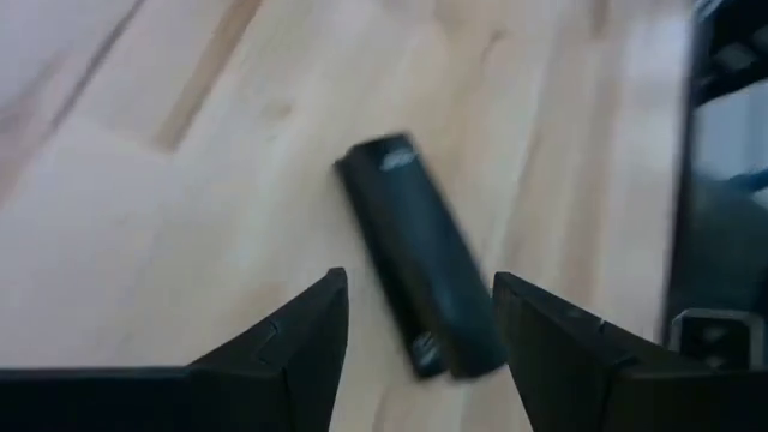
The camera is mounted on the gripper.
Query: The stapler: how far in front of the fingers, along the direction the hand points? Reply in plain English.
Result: About 4.3 centimetres.
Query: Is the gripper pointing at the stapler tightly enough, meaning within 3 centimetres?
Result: yes
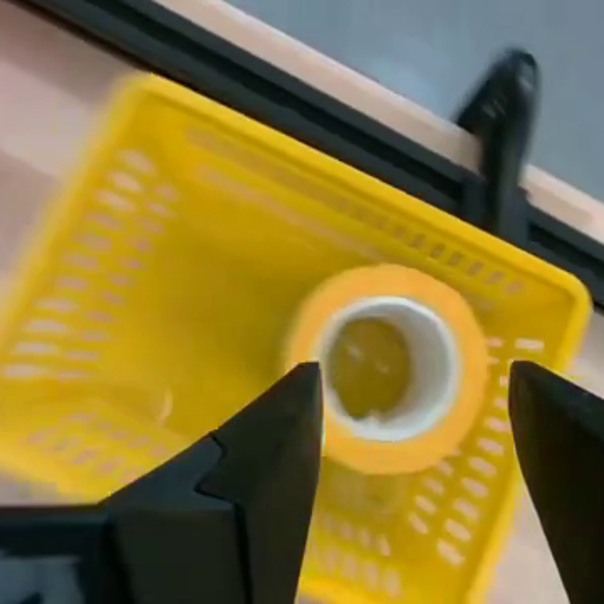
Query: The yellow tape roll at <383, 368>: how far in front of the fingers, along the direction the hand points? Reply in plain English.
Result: About 9.3 centimetres.
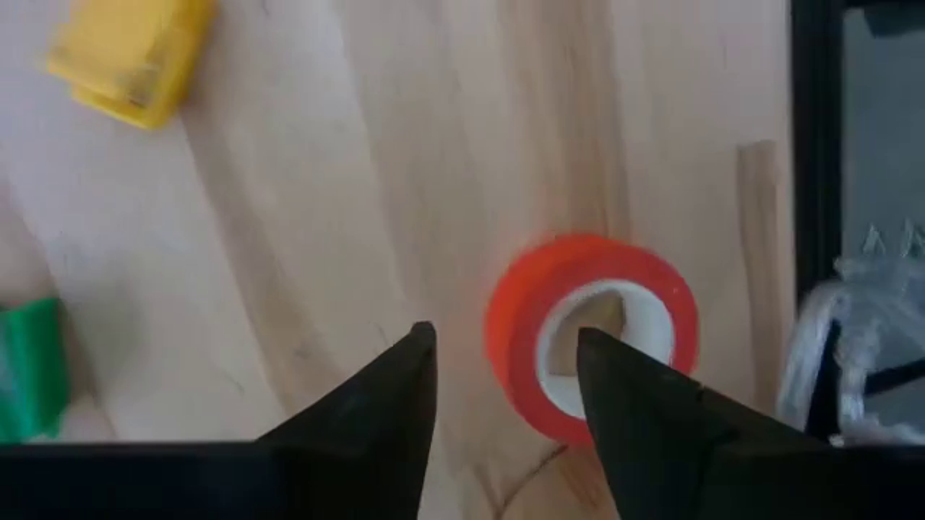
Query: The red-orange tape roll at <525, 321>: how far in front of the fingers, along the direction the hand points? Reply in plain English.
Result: About 1.2 centimetres.
